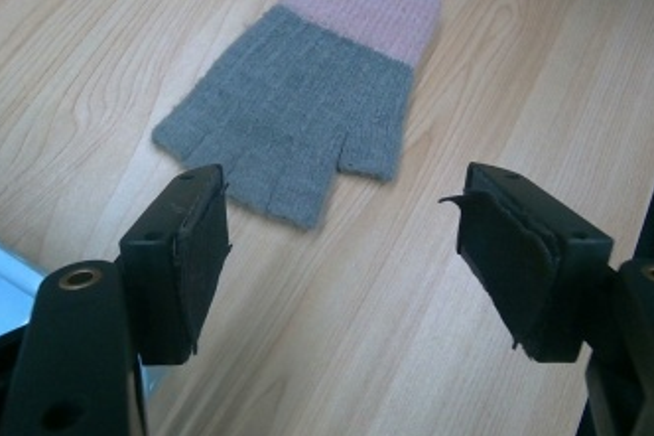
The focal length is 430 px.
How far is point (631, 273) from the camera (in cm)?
6.9
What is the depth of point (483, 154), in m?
0.229
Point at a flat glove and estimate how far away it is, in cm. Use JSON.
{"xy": [312, 115], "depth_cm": 21.6}
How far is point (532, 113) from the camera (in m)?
0.240
